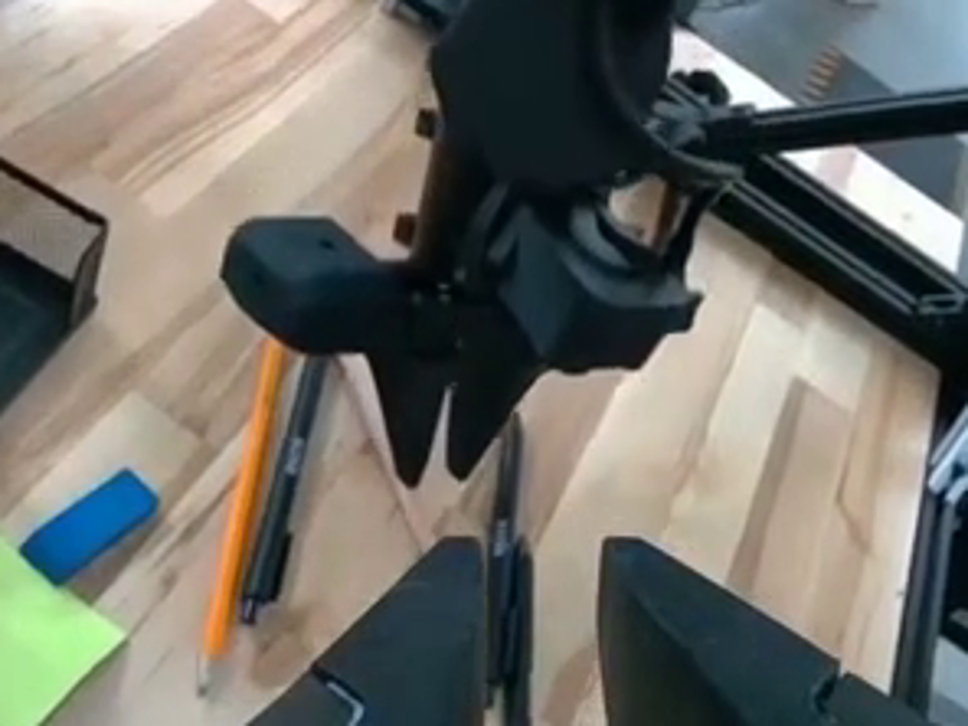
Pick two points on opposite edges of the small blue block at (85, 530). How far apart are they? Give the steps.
True size: about 4.9 cm
Edges: (35, 567), (146, 486)
Size in pixels = sqrt((146 - 35)^2 + (567 - 486)^2) = 137 px
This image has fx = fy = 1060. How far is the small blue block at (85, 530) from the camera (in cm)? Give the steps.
Depth = focal length * true size / size in pixels = 1060 * 4.9 / 137 = 37.9 cm
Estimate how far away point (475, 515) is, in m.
0.460
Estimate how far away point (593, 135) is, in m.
0.314
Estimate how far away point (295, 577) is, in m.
0.410
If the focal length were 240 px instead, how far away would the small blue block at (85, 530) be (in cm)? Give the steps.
Depth = focal length * true size / size in pixels = 240 * 4.9 / 137 = 8.6 cm
